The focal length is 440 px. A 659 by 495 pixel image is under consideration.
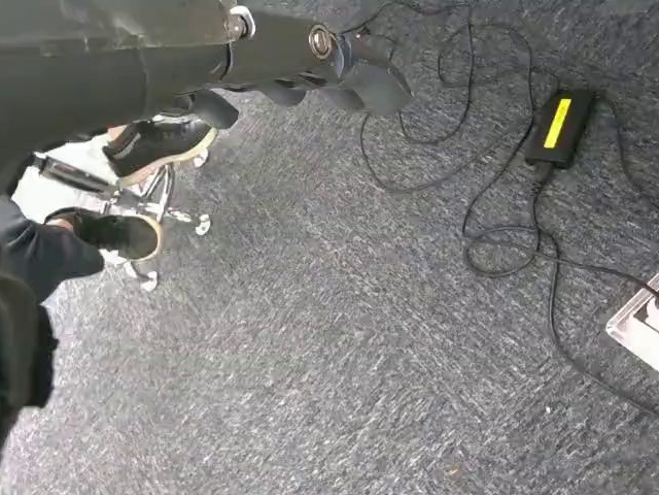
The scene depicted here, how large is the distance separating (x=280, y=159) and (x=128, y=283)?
56.1 centimetres

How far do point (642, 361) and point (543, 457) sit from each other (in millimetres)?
157

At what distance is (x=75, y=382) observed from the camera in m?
1.163

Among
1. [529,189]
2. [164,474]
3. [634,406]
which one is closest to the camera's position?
[634,406]

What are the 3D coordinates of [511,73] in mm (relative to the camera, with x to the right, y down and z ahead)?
(288, -277, 718)

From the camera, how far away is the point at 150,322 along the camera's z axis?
3.460 feet

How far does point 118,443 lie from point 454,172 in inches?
36.94

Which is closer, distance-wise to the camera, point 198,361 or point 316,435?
point 316,435

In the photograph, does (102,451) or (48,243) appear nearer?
(48,243)

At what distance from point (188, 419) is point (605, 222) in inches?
31.84

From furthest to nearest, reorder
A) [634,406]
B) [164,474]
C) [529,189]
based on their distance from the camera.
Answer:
[164,474]
[529,189]
[634,406]

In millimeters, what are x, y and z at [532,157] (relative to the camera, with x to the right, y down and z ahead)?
(283, -126, 632)

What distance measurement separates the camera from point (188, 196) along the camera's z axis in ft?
3.700

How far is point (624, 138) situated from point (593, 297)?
0.217 metres

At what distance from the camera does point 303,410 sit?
74.0cm

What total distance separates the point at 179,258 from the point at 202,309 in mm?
175

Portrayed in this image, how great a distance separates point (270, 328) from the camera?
0.837m

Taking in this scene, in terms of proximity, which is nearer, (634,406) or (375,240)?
(634,406)

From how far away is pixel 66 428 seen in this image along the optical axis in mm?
1128

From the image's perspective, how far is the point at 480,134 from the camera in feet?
2.351

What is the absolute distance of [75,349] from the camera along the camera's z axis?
47.66 inches

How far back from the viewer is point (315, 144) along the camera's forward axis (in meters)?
0.921

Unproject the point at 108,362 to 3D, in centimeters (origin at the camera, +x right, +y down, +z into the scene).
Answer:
(-57.3, 29.7, 110.2)
